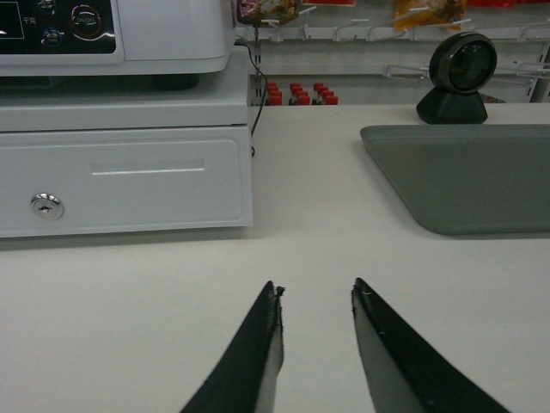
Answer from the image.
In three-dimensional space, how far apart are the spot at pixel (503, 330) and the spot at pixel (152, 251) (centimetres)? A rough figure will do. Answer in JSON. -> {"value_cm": 24}
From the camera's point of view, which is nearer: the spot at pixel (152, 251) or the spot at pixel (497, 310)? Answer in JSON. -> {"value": "spot at pixel (497, 310)"}
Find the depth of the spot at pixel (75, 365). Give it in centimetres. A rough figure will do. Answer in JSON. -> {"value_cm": 18}
